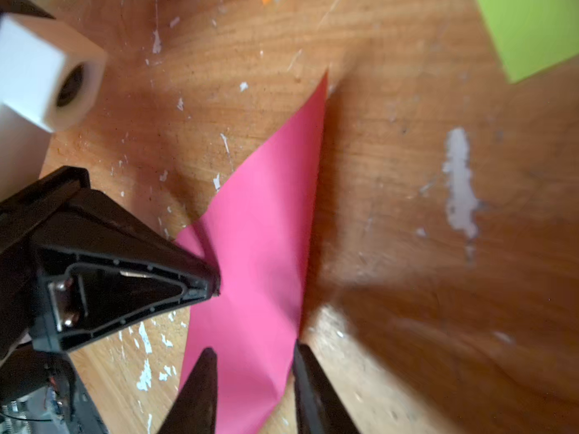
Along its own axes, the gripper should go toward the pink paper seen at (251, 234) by 0 cm to the left and 2 cm up.
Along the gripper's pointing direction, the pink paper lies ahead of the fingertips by 4 cm.
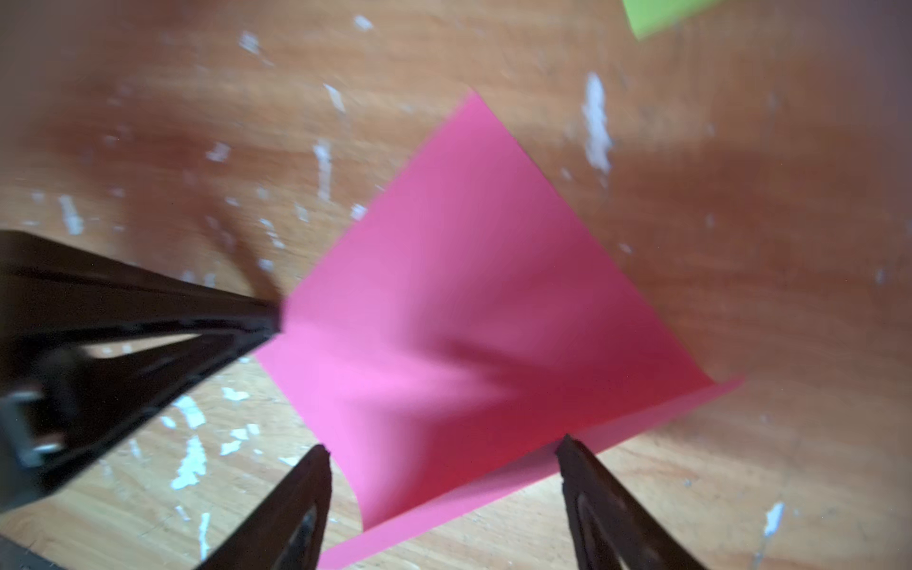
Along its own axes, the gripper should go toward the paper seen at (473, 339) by 1 cm to the right and 1 cm up.
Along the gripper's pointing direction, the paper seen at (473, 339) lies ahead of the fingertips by 4 cm.
